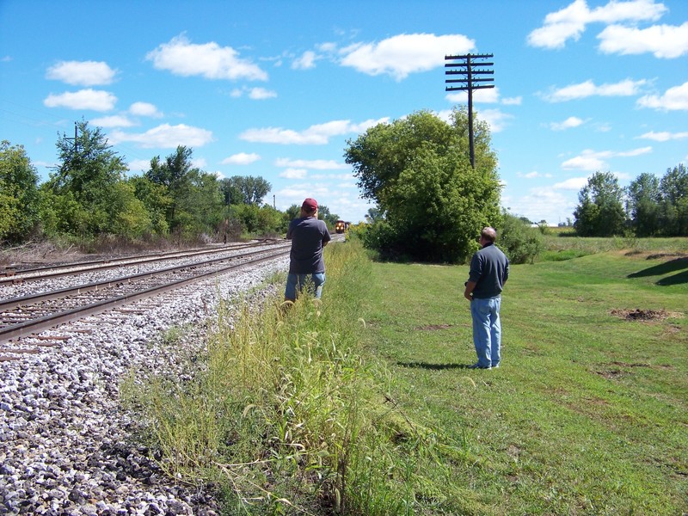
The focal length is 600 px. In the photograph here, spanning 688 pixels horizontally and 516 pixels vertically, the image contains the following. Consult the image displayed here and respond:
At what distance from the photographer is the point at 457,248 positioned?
36438 mm

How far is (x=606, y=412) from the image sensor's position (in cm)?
623

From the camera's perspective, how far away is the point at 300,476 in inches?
165

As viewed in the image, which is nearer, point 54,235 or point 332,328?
point 332,328

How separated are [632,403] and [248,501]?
4770 millimetres

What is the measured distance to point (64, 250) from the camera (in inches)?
1129

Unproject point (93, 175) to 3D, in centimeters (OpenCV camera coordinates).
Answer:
(-1610, -527, 3859)

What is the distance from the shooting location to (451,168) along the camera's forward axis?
3694 cm

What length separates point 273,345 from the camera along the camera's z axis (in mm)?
5723

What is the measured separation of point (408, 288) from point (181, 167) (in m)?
43.6

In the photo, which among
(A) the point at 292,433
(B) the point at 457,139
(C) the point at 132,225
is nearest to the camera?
(A) the point at 292,433

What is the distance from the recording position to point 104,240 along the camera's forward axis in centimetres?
3400

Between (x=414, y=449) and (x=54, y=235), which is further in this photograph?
(x=54, y=235)

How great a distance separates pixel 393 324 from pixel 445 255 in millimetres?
25659

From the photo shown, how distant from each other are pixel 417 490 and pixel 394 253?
33.4 meters

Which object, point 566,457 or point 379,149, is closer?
point 566,457

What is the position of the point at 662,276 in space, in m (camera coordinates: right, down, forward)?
(13.04, 0.76, 24.59)

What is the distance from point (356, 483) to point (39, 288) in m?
12.4

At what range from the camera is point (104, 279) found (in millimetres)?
15750

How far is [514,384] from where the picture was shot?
7230mm

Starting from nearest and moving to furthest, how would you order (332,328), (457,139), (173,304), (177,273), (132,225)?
1. (332,328)
2. (173,304)
3. (177,273)
4. (132,225)
5. (457,139)

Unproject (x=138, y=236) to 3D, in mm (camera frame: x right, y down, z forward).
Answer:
(-13582, -1389, 39625)

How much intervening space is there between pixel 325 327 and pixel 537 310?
10.0m
